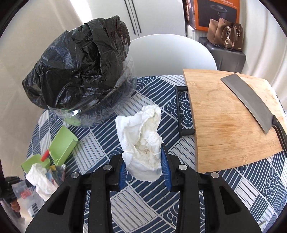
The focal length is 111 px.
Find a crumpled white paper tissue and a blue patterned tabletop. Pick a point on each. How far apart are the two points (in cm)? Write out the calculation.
Crumpled white paper tissue: at (141, 145), depth: about 9.8 cm
Blue patterned tabletop: at (147, 206), depth: about 13.9 cm
Difference in the image plane: about 11.9 cm
Depth difference = 13.9 - 9.8 = 4.1 cm
Total distance = sqrt(difference in the image plane^2 + depth difference^2) = sqrt(11.9^2 + 4.1^2) = 12.6 cm
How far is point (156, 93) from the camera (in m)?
0.256
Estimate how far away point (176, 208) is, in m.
0.127
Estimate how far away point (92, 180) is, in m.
0.061
